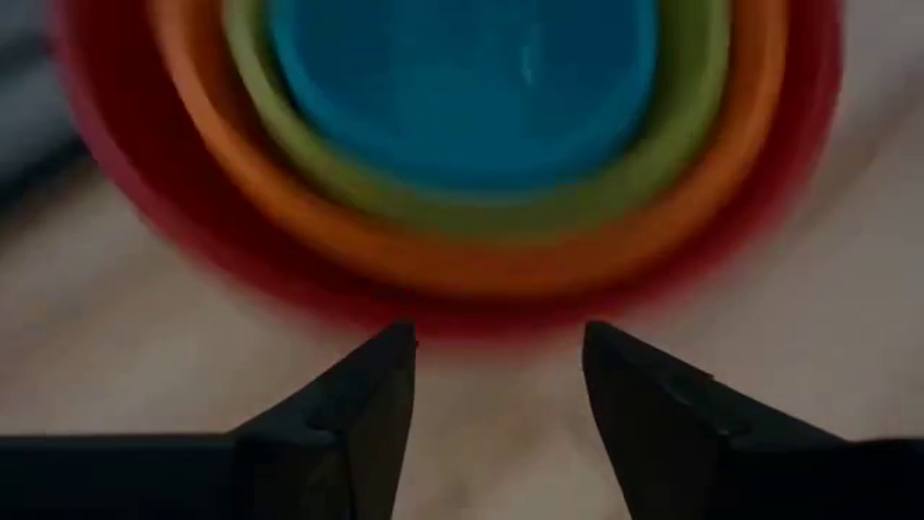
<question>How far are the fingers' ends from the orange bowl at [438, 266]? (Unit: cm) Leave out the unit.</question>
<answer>4.8</answer>
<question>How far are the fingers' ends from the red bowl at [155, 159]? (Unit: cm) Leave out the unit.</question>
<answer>12.4</answer>
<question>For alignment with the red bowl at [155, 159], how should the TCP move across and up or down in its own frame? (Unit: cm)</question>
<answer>10.7 left / 3.7 up</answer>
